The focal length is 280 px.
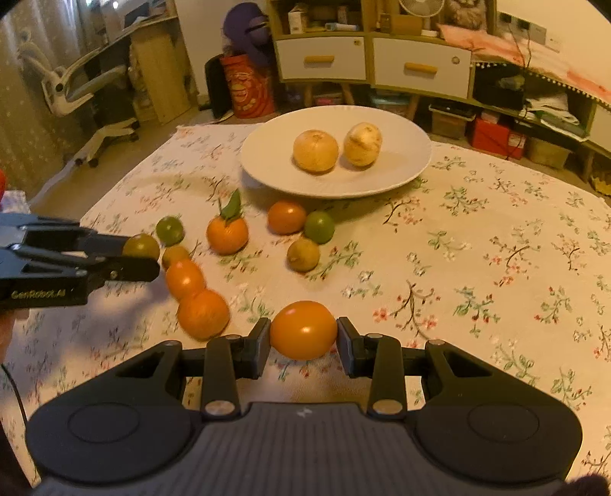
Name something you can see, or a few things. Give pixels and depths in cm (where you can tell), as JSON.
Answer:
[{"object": "orange round fruit", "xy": [304, 335], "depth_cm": 12.8}, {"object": "leafy tangerine", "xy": [227, 234], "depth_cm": 23.7}, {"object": "green fruit", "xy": [140, 246], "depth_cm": 18.3}, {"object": "chair", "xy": [63, 103]}, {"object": "floral cloth", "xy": [477, 267], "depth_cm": 20.4}]

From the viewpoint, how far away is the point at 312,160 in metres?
0.290

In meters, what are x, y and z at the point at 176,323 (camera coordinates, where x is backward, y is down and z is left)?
(-0.211, 0.052, 0.103)

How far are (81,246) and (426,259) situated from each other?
0.902 feet

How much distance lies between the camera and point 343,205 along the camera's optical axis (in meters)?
0.265

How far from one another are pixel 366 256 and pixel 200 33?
1783 millimetres

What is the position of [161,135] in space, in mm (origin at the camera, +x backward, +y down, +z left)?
(-1408, -727, 834)

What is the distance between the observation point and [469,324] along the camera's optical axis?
0.173 meters

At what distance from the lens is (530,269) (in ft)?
0.632

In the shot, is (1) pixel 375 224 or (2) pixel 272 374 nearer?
(2) pixel 272 374

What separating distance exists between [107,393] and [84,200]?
4.977 ft

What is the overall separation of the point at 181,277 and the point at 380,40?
104.0 cm

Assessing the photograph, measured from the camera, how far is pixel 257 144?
31.3 centimetres

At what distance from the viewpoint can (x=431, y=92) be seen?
2.774 ft

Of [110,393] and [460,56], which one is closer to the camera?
[110,393]

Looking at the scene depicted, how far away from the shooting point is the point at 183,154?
402 mm

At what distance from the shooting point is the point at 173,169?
35.6cm

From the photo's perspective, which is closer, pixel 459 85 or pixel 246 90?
pixel 459 85
